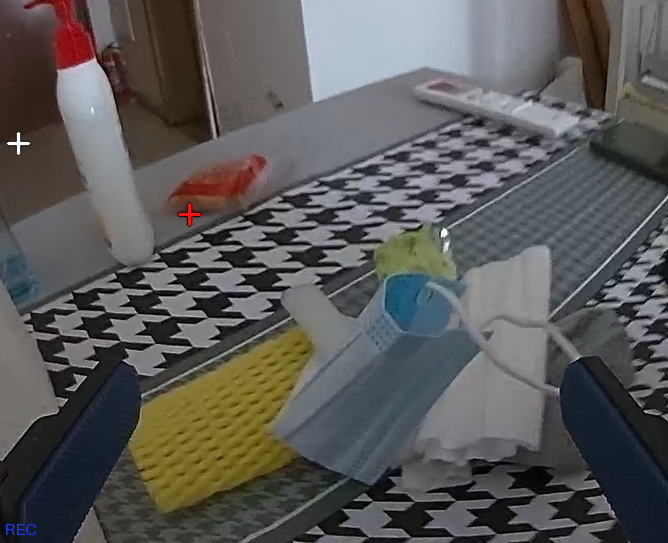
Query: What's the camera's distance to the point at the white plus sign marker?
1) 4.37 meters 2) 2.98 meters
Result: 2
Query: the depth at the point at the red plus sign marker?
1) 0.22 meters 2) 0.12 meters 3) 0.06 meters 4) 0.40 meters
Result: 4
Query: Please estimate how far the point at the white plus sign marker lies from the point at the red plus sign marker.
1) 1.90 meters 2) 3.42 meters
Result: 2
